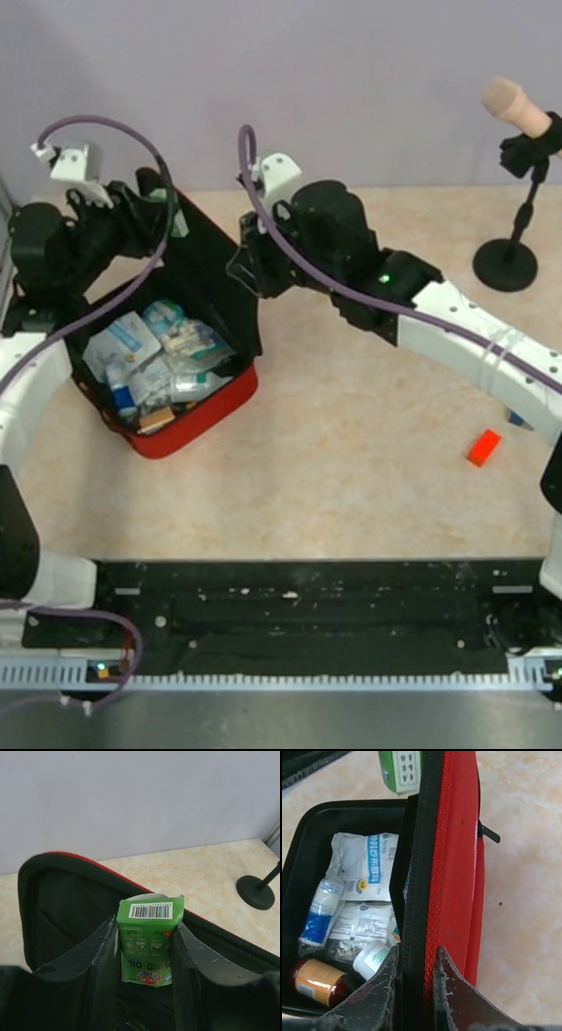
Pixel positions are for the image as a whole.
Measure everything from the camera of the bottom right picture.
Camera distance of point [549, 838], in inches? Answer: 17.7 in
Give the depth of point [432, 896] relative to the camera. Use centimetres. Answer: 12.3 cm
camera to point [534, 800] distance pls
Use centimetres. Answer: 47.6 cm
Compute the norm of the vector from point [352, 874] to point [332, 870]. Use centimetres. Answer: 3.5 cm
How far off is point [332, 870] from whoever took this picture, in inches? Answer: 18.0 in
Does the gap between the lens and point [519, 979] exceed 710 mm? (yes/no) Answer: No
